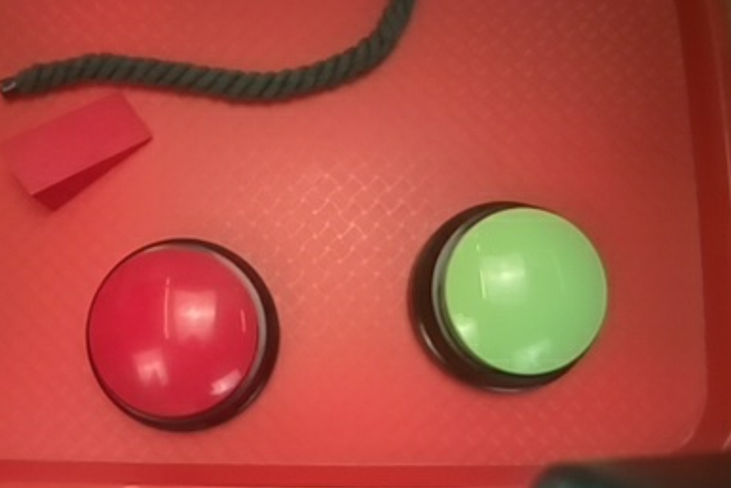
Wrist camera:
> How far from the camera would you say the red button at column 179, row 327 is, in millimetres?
Roughly 267 millimetres.
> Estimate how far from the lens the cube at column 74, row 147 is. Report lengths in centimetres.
Roughly 29.4 centimetres.
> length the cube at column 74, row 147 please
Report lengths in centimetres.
Roughly 6.5 centimetres.
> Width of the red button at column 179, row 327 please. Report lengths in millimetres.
Roughly 83 millimetres.
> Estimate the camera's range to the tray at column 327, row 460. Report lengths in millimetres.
Roughly 292 millimetres.
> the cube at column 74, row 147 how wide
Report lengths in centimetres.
Roughly 3.4 centimetres.
